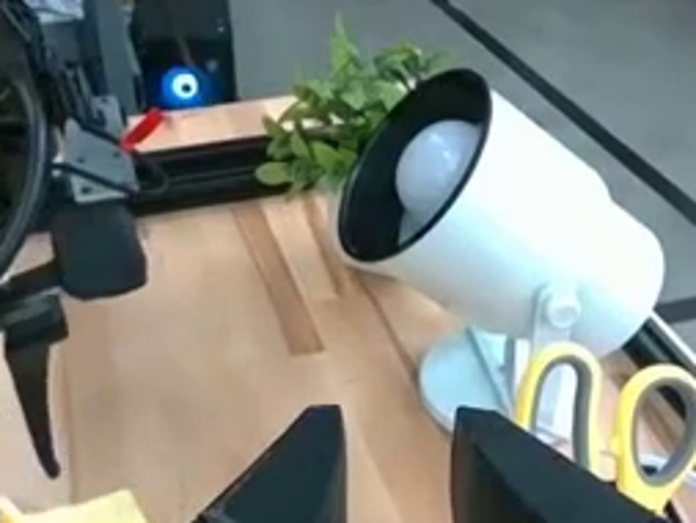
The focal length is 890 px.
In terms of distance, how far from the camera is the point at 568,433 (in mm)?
344

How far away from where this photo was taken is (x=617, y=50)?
3251mm

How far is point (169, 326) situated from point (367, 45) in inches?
110.77

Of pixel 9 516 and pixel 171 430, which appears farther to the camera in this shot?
pixel 171 430

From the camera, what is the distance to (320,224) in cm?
70.8

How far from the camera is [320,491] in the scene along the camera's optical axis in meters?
0.08

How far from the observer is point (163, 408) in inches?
21.08

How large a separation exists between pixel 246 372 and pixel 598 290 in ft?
0.75

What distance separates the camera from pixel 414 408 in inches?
21.08

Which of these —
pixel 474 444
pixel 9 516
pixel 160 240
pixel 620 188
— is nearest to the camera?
pixel 474 444

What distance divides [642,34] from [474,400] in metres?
3.16

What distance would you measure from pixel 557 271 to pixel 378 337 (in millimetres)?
181

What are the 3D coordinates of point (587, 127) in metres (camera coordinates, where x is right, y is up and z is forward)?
(0.724, 0.402, 2.738)

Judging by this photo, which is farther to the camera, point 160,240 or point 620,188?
point 620,188

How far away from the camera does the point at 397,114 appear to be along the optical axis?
48.4cm

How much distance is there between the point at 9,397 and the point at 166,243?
0.18 m

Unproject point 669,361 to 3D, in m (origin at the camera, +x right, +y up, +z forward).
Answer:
(0.195, -0.061, 0.544)

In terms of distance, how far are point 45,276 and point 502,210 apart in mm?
210

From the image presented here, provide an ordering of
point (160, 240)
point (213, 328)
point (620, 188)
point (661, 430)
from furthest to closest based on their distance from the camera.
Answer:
point (620, 188)
point (160, 240)
point (213, 328)
point (661, 430)

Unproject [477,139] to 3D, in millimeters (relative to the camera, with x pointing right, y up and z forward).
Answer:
(64, 61, 452)

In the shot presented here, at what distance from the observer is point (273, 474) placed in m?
0.08

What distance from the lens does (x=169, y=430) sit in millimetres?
520
